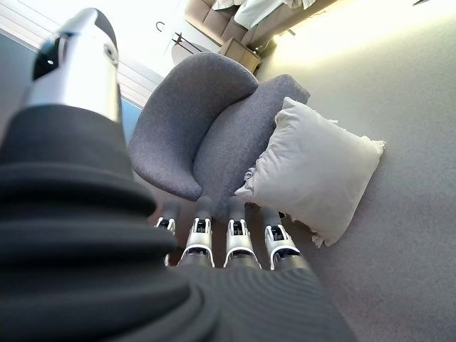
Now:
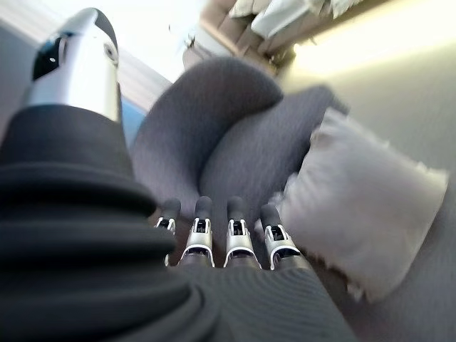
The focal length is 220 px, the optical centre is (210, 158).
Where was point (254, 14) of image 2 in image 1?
[237, 6]
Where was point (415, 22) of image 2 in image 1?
[374, 11]
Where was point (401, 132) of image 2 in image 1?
[356, 111]
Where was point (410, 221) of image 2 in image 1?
[351, 179]
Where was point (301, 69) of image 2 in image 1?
[281, 58]
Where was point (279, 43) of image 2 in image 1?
[261, 35]
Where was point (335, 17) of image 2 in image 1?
[305, 8]
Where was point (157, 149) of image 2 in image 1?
[153, 140]
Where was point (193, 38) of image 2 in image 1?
[180, 34]
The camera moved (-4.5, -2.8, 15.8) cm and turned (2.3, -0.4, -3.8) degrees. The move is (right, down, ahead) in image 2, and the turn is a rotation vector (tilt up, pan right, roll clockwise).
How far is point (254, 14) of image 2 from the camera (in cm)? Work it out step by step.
In image 1: (237, 6)
Lens distortion: small
Without the rotation = (237, 6) rotated by (-2.3, 0.4, 3.8) degrees = (247, 21)
Shift in x = 247 − 254 = -7 px, too small to triangulate
Depth ≈ 217.2 cm
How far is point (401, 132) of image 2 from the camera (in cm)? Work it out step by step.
In image 1: (356, 111)
Lens distortion: too large to triangulate
Depth ≈ 82.6 cm
